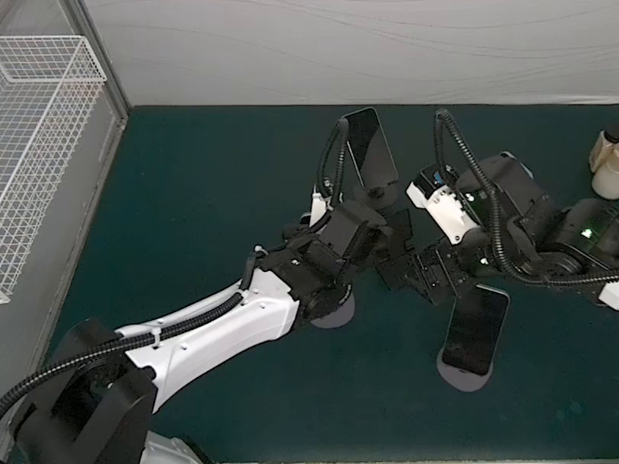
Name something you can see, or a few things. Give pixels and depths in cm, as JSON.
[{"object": "black round stand back", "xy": [370, 198], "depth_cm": 109.3}, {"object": "black phone", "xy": [486, 310], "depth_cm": 74.5}, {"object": "white salt shaker beige cap", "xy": [613, 181], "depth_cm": 106.3}, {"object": "grey round stand front", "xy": [469, 381], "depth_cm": 85.4}, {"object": "black phone", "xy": [363, 129], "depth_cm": 102.2}]
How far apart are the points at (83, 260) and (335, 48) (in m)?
0.61
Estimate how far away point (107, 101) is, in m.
1.22
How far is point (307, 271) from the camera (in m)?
0.62
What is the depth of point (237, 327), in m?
0.52
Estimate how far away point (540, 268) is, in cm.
51.5
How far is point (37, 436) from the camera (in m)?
0.44
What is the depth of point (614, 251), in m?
0.50
